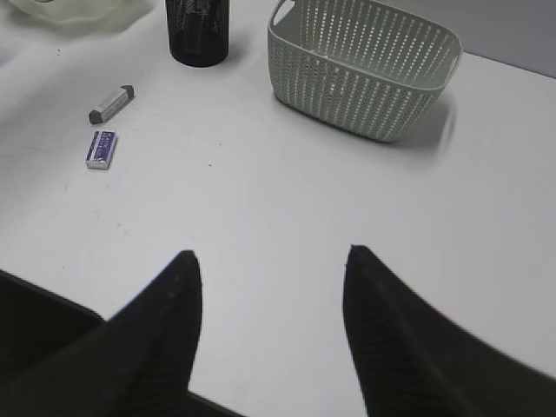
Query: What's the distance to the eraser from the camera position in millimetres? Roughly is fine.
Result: 436mm.
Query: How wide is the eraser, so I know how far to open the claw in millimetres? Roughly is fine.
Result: 24mm.
